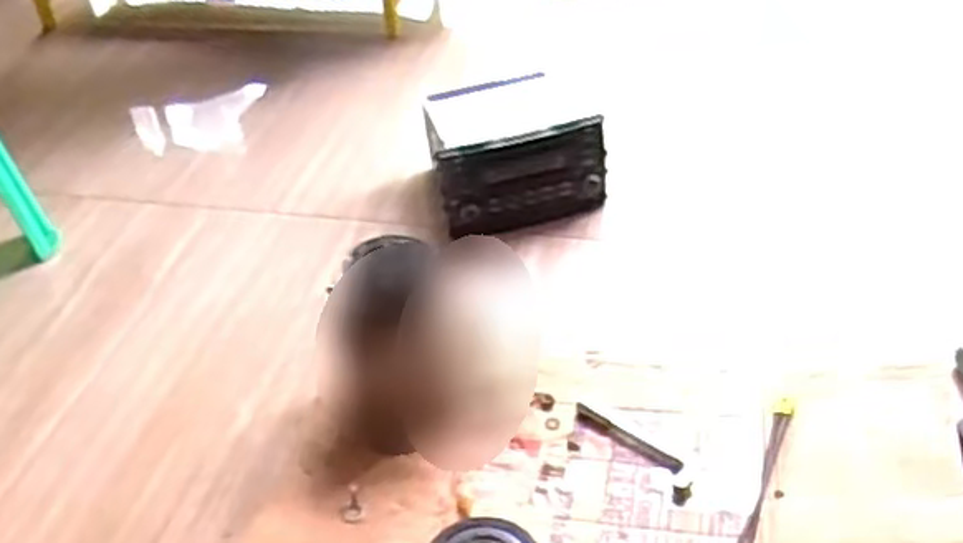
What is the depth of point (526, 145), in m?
1.269
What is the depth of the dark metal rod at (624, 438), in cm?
99.9
